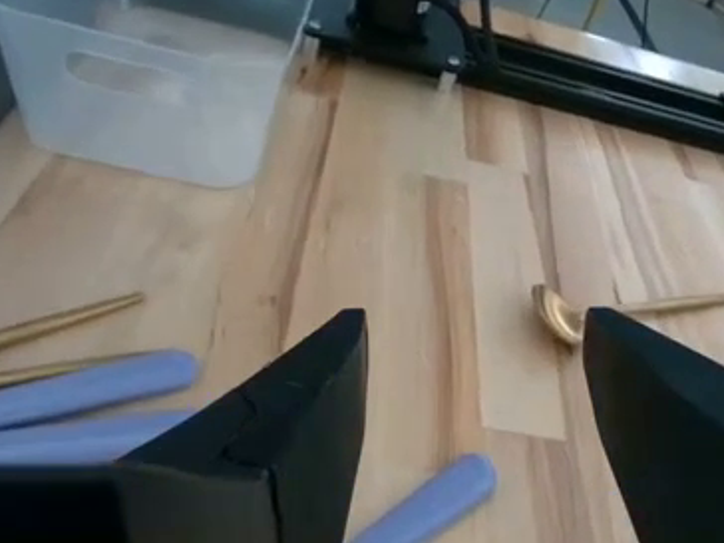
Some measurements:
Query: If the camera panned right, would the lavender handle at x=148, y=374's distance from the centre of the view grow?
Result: Yes
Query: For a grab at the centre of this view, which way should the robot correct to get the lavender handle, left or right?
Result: Left
